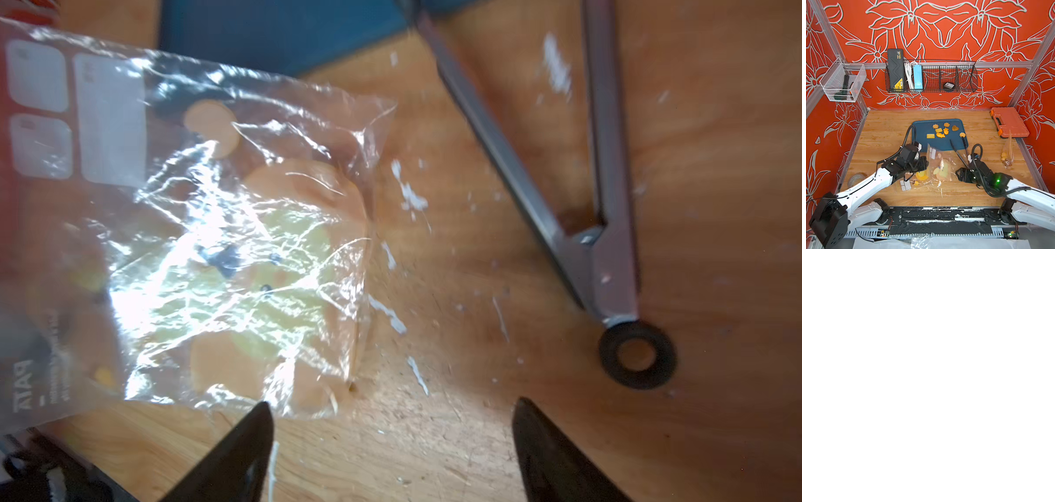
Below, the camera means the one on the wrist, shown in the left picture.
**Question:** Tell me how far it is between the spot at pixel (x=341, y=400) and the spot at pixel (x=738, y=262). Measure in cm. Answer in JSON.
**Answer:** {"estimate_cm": 18.9}

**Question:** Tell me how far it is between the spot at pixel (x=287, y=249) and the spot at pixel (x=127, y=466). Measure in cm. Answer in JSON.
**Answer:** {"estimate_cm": 27.2}

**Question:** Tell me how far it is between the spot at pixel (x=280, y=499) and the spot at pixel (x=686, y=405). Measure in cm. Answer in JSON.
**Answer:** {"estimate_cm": 21.9}

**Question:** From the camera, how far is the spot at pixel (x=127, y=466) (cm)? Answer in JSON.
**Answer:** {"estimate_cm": 26.3}

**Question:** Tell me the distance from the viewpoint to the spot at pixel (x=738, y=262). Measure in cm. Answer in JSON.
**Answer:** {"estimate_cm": 11.1}

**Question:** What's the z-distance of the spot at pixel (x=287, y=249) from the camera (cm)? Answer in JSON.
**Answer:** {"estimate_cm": 17.5}

